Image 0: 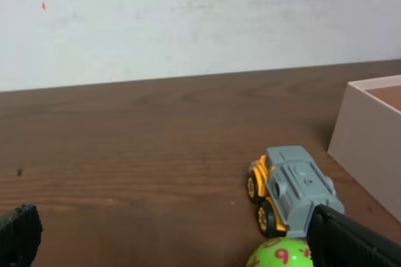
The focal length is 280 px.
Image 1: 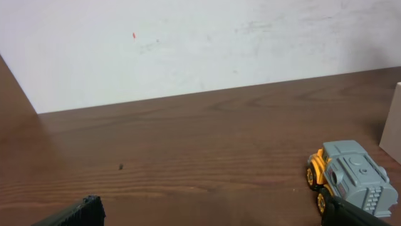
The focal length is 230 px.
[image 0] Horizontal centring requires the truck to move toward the left.
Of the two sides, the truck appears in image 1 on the right.
